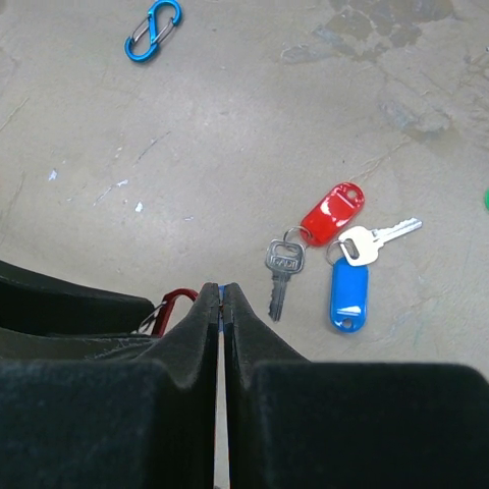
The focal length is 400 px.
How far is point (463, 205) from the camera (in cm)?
25.1
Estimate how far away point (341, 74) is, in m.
0.27
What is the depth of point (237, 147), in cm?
27.4
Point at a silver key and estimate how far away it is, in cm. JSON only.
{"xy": [368, 241], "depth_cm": 25.4}
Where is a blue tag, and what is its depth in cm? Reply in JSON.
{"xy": [347, 284], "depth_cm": 25.1}
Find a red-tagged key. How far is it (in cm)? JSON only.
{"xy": [336, 209], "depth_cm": 25.8}
